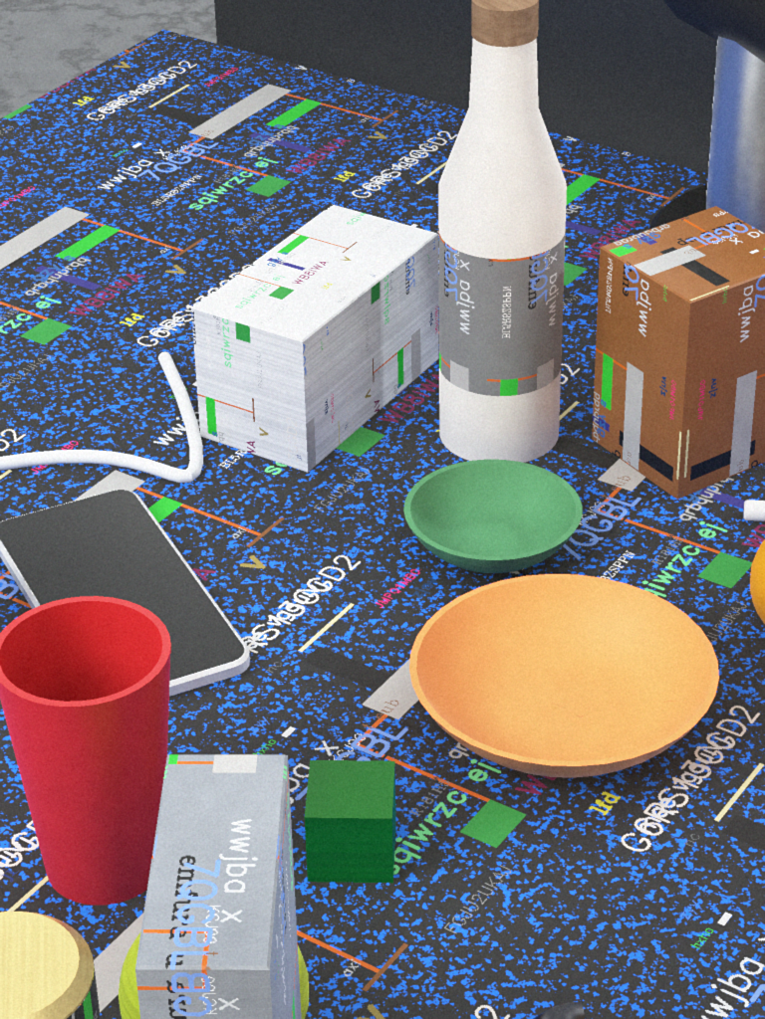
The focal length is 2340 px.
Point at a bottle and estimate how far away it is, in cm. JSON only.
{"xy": [501, 253], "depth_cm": 108.7}
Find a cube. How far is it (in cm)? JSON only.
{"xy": [351, 821], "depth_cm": 89.5}
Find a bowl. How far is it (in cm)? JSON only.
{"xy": [564, 674], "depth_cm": 101.1}
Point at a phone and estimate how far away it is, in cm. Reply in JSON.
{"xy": [124, 567], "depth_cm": 107.4}
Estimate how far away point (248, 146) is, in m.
1.453
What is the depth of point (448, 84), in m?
1.584
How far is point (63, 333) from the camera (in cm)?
126.7
